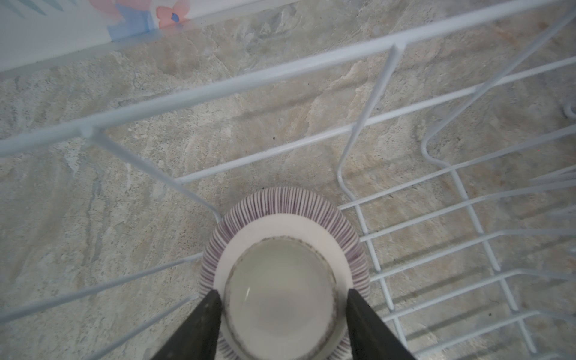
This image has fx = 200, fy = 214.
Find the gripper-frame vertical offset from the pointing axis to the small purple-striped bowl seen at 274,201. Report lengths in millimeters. up: 33
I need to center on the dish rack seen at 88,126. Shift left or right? left
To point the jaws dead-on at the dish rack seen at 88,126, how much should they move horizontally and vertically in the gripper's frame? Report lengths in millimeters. left: 62, up: 74
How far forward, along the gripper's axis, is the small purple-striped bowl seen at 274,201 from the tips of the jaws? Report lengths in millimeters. 30
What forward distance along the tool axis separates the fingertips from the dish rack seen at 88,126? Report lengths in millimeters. 6
